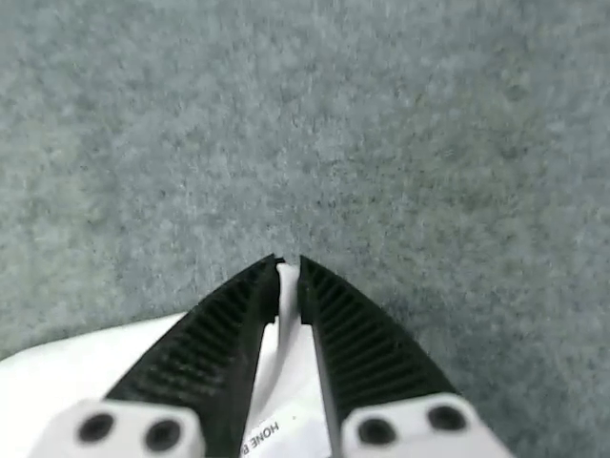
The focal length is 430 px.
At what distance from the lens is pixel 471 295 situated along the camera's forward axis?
19.3 cm

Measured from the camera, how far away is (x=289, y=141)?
207 millimetres

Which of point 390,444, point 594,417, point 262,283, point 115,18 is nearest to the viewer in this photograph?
point 390,444

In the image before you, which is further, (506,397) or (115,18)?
(115,18)

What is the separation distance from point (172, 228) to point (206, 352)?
116mm

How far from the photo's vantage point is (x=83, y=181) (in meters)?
0.208

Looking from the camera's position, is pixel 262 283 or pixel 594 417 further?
pixel 594 417

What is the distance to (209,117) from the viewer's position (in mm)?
211

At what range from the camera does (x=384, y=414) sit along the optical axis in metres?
0.077

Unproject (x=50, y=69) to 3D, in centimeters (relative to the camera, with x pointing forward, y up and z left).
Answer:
(22.0, 7.8, 12.6)

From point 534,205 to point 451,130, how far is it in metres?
0.051

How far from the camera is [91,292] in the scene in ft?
0.653

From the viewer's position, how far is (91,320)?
0.197m

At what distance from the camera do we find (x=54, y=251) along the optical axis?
8.00 inches

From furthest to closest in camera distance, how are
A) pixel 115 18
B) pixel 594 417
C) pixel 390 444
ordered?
pixel 115 18
pixel 594 417
pixel 390 444

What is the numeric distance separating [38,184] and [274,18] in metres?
0.141

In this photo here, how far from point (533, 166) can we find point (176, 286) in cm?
17.4

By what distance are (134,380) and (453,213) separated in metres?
0.157

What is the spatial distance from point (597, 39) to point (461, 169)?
9.5 cm

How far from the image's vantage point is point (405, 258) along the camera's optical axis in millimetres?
196

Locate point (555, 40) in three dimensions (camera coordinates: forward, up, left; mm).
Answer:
(211, 89, -125)

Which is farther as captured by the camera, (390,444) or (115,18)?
(115,18)

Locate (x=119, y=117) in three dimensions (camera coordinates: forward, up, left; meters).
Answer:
(0.212, 0.051, 0.087)
